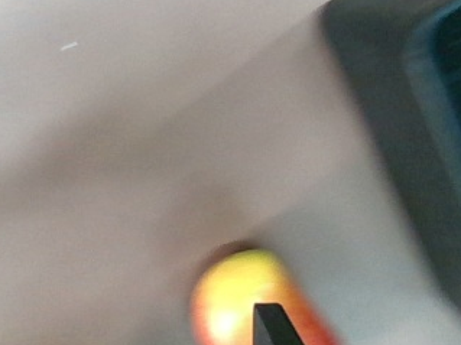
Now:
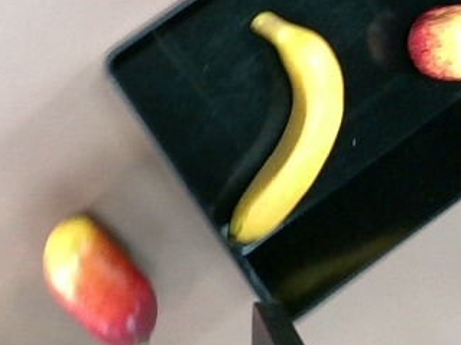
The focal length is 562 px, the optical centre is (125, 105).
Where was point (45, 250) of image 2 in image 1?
[200, 289]
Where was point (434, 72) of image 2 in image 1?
out of view
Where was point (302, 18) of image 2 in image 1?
out of view
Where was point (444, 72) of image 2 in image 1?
out of view
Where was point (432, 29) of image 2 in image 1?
out of view
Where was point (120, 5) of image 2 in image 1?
out of view
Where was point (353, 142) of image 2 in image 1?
out of view
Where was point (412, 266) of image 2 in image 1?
out of view
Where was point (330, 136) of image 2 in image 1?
out of view
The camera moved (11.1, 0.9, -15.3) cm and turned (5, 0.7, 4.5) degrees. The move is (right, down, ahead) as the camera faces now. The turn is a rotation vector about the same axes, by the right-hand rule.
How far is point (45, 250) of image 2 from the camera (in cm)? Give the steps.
Match in image 1: (200, 289)
Lens distortion: small
With the camera's turn undone = (200, 289) rotated by (-5, -0.7, -4.5) degrees = (212, 338)
Disparity in x = 212 - 45 = 167 px
Pixels from centre = 212 - 125 = 87 px
Depth = (focal length * move right - pixels from centre * move ahead) / disparity = (562 * 11.1 - 87 * (-15.3)) / 167 = (6238.2 - (-1331.1)) / 167 = 7569.3 / 167 = 45.3 cm
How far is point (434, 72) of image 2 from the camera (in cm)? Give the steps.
Match in image 1: out of view, so can't triangulate
Depth ≈ 47.0 cm
